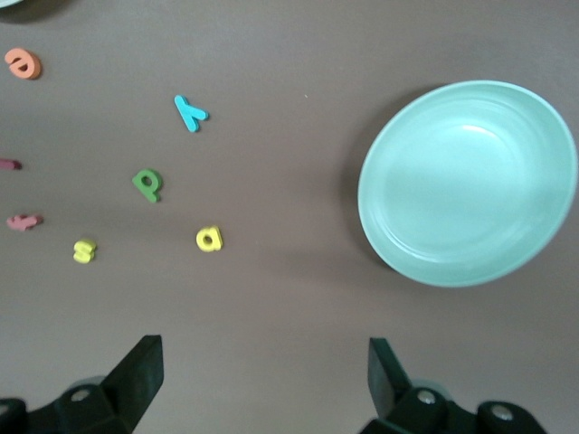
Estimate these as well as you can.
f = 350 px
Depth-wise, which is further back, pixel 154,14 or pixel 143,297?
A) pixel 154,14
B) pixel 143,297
B) pixel 143,297
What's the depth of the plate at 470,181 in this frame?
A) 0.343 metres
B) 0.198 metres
A) 0.343 metres
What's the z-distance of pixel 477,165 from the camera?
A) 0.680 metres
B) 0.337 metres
B) 0.337 metres
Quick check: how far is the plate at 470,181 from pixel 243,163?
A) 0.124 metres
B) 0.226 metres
B) 0.226 metres
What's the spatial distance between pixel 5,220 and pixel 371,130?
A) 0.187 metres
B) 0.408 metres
B) 0.408 metres
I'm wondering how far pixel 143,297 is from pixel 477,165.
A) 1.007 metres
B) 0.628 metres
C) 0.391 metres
C) 0.391 metres
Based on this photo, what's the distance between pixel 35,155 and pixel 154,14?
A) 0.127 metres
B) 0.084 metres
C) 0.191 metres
C) 0.191 metres
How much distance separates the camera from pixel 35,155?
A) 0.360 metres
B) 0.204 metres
A) 0.360 metres
